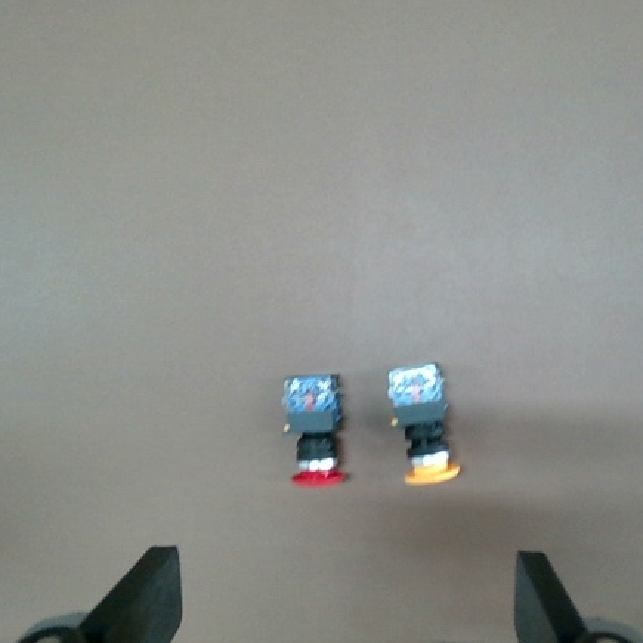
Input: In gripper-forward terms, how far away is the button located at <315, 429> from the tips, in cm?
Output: About 23.4cm.
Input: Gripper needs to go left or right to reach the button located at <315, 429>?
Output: That's left.
